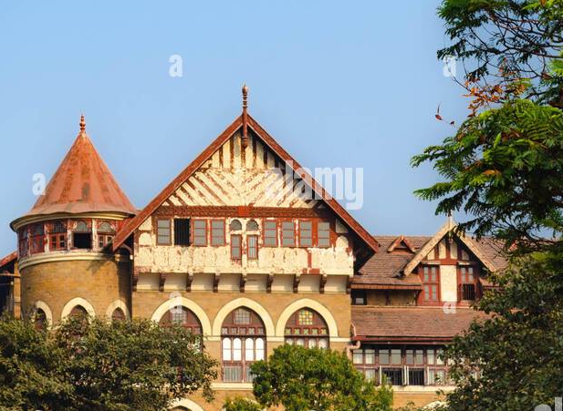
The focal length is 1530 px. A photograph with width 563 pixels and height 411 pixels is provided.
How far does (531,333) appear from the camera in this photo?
34348mm

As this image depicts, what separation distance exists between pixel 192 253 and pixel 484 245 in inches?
529

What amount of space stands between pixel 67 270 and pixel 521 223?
135 ft

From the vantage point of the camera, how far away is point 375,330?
59.6 metres

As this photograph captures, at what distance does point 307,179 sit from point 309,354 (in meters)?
10.1

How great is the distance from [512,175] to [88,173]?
45.1 metres

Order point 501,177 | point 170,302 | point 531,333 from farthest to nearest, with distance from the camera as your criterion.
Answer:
point 170,302
point 531,333
point 501,177

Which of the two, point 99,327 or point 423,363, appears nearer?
point 99,327

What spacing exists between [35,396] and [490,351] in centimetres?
1660

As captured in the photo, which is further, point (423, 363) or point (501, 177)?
point (423, 363)

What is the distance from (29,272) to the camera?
195ft

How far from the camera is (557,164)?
55.1 ft

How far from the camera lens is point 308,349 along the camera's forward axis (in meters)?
51.7

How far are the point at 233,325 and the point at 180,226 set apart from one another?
4.32 m

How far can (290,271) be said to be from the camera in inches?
2297

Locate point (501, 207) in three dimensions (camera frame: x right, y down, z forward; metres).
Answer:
(2.54, 0.02, 17.55)

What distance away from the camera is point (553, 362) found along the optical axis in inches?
1241

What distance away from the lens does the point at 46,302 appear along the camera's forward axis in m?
57.9

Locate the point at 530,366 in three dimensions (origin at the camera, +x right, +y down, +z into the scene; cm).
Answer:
(548, 355, 3340)

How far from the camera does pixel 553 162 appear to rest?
1676 cm

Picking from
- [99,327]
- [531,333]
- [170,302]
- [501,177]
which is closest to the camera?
[501,177]

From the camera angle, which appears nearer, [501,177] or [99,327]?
[501,177]

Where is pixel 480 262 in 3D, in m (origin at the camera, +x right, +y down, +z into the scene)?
(8.23, 2.38, 62.94)
